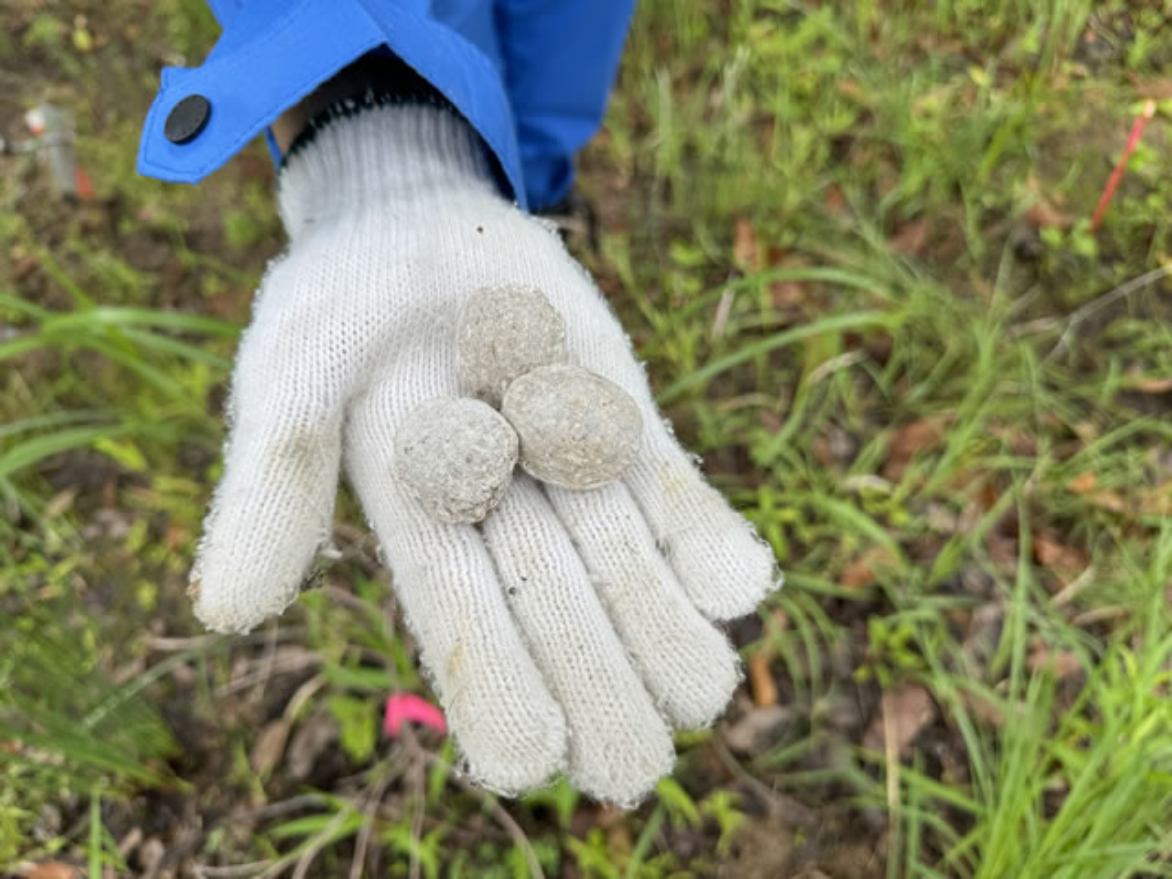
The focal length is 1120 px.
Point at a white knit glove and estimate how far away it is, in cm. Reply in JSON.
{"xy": [544, 557], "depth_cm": 29.4}
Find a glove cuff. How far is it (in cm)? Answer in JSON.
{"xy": [379, 158], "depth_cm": 34.6}
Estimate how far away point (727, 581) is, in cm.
29.4
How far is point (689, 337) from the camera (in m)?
0.394
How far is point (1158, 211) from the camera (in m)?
0.423
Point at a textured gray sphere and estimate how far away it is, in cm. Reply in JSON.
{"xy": [574, 425], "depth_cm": 28.5}
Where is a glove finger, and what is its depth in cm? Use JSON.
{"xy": [456, 618], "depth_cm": 28.3}
